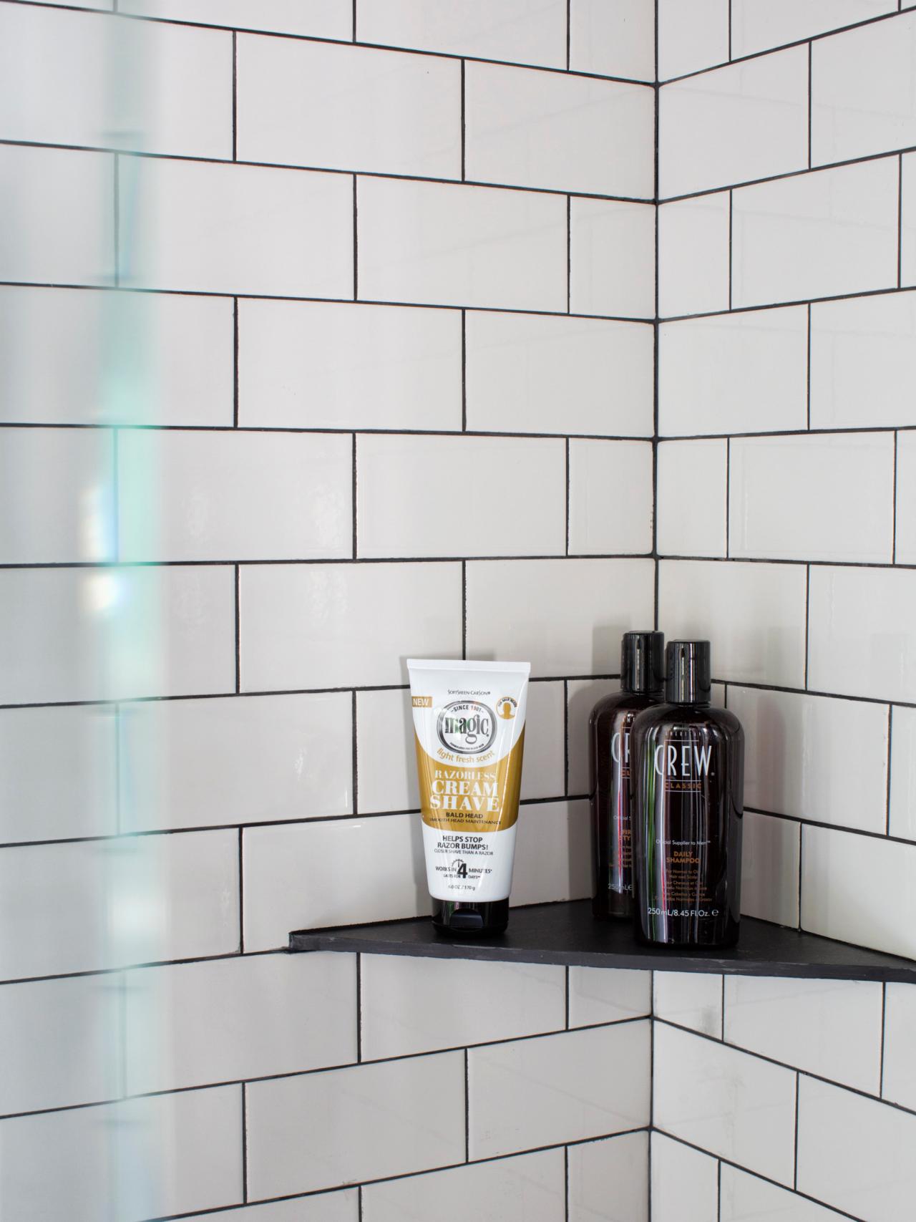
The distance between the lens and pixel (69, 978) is 4.0 feet.
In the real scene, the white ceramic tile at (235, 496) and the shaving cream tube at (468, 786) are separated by 0.8 feet, point to point.
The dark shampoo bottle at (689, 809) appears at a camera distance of 4.0 feet.
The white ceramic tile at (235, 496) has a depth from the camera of 4.1 feet.
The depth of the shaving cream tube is 4.1 feet.
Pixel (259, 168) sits 4.1 feet from the camera.
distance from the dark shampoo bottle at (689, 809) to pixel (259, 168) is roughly 1.6 feet
